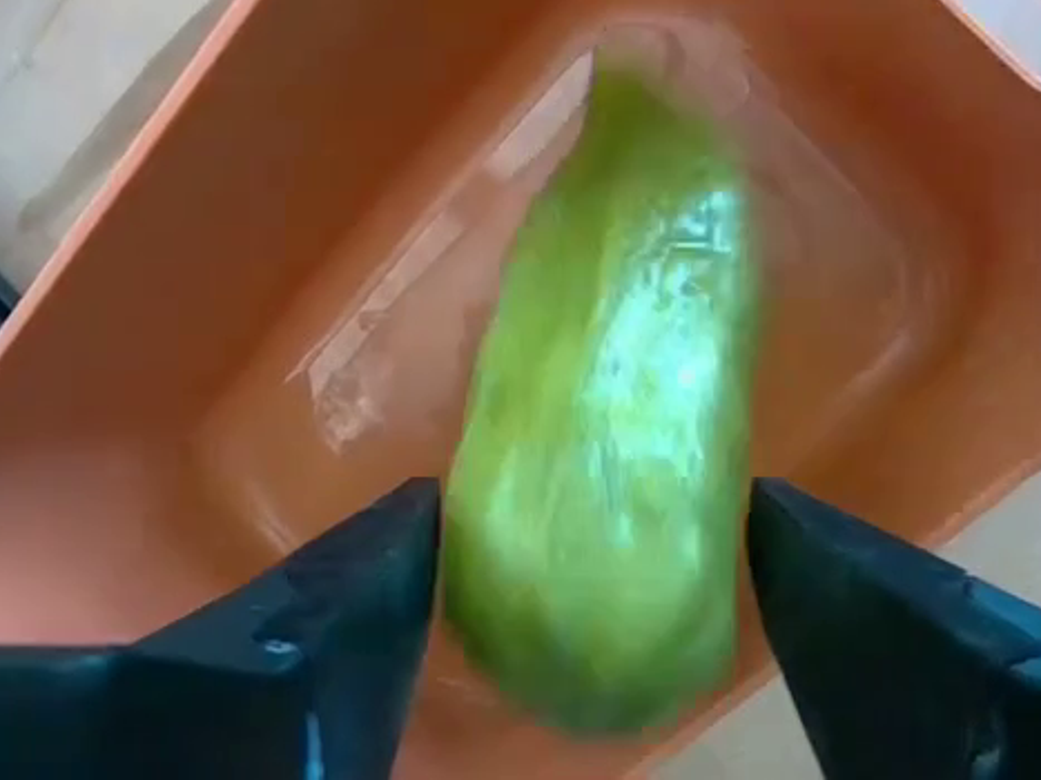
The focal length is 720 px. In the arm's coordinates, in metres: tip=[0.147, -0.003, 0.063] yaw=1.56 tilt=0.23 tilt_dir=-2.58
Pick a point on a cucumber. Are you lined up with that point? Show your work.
Cucumber: at (596, 489)
Spot straight below the gripper: (572, 511)
Offset right in the image ≈ 0.004 m
Offset up in the image ≈ 0.010 m
Image right, in the arm's axes = (cos(yaw), sin(yaw)) = (cos(1.56), sin(1.56)) = (0.011, 1.000)
Image up, in the arm's axes = (-sin(yaw), cos(yaw)) = (-1.000, 0.011)
Move = offset right * image right + offset up * image up = 0.004 * (0.011, 1.000) + 0.010 * (-1.000, 0.011) = (-0.010, 0.004) m
Goal = tip + move = (0.147, -0.003) + (-0.010, 0.004) = (0.137, 0.001) m
Distance to move = sqrt((-0.010)^2 + 0.004^2) = 0.011 m
Lined up (within 0.02 m)? 0.011 < 0.02, so yes
